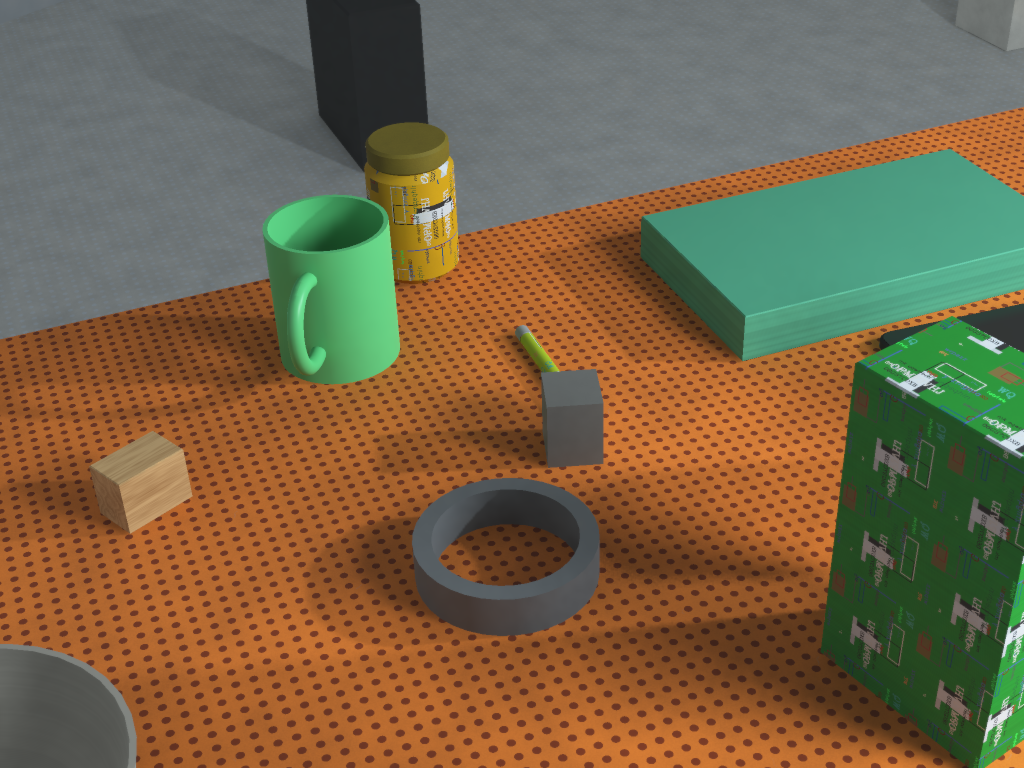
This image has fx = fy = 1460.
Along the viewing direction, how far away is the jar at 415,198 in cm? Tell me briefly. Estimated at 96.3 centimetres.
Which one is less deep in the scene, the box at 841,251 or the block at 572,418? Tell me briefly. Looks like the block.
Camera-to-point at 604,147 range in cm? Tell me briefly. Roughly 269.1 centimetres from the viewpoint.
